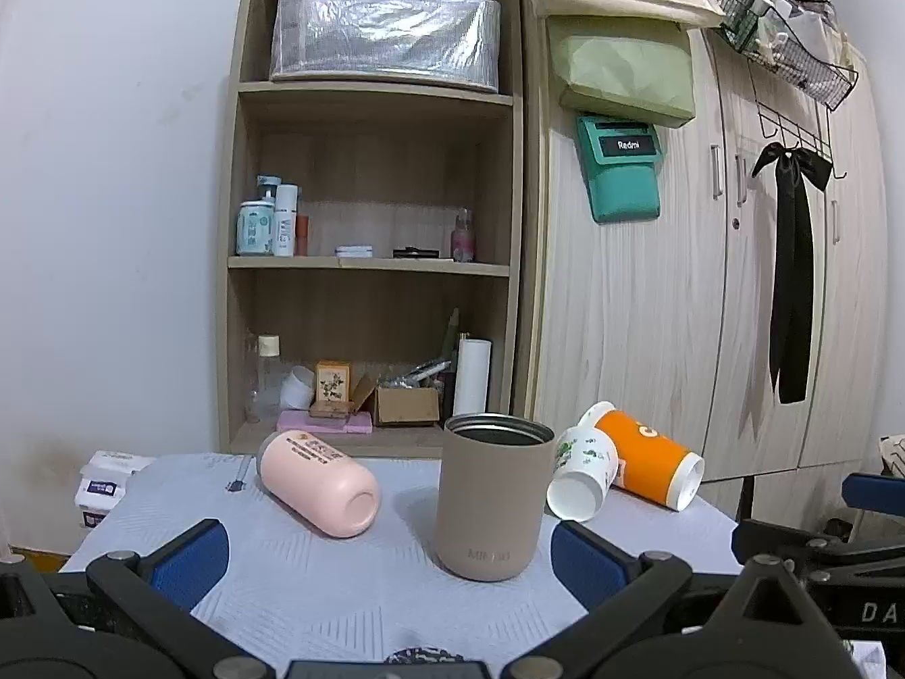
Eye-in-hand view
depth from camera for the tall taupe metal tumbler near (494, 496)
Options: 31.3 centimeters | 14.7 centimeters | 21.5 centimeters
31.3 centimeters
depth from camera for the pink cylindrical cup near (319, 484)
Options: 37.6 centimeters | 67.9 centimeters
37.6 centimeters
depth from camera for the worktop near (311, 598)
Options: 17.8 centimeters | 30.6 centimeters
30.6 centimeters
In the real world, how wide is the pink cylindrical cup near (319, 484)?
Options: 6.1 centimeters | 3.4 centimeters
6.1 centimeters
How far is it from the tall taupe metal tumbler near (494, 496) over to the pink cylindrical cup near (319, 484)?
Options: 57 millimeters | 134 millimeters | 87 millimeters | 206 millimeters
134 millimeters
